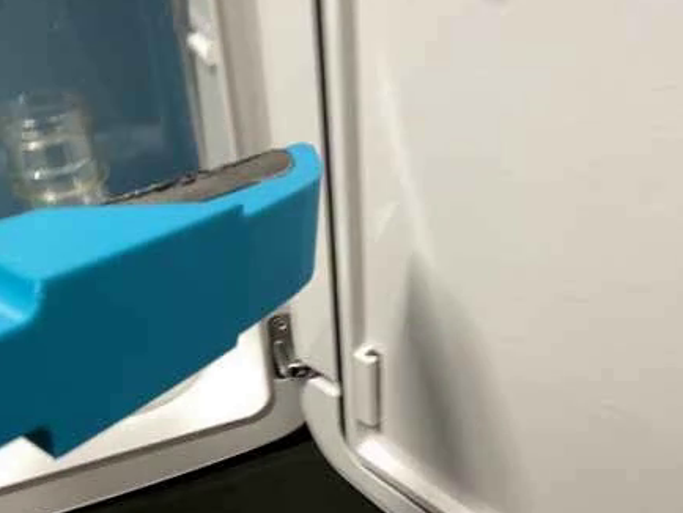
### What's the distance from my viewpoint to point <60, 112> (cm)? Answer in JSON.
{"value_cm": 38.4}

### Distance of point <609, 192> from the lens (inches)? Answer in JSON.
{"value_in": 6.6}

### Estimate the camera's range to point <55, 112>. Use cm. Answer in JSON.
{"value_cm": 38.3}

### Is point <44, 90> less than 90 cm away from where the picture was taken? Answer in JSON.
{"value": true}

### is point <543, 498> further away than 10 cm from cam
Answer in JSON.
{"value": true}

